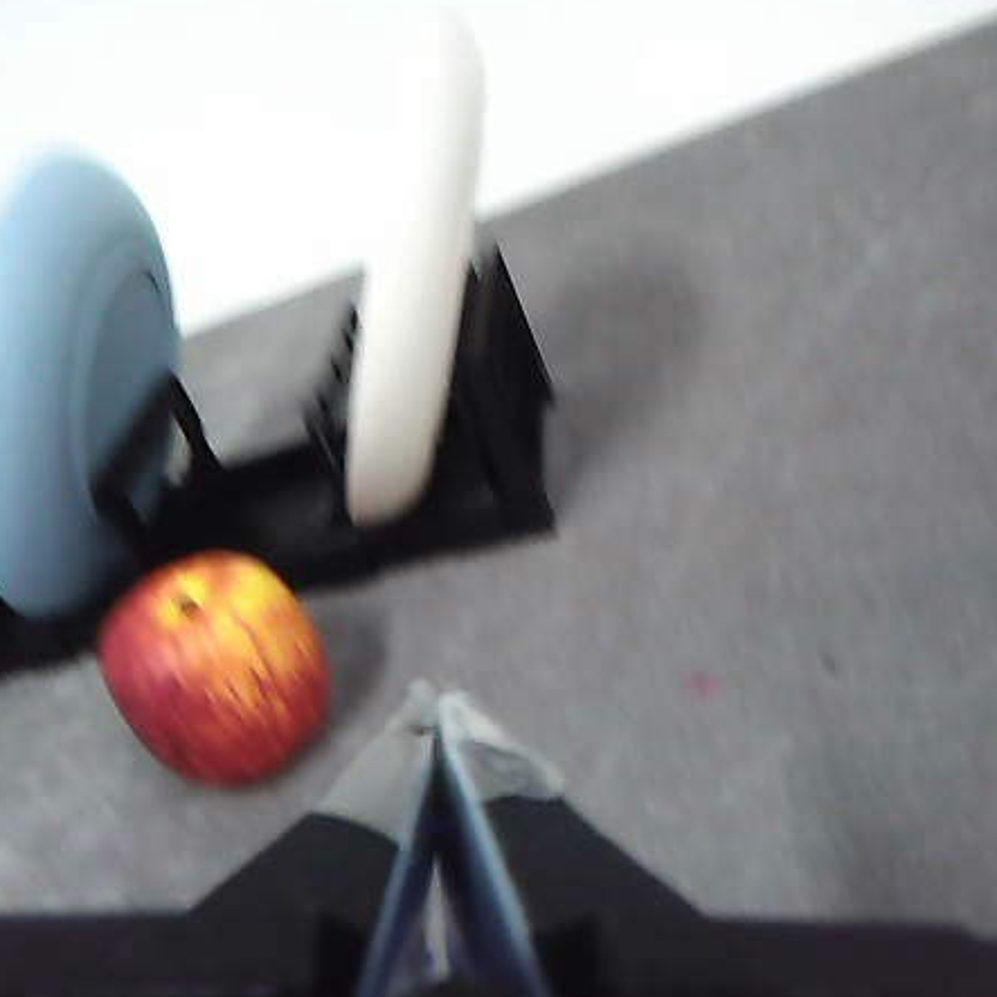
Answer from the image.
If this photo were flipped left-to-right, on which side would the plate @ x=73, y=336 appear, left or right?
right

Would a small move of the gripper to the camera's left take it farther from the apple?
no

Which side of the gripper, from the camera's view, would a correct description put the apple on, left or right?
left

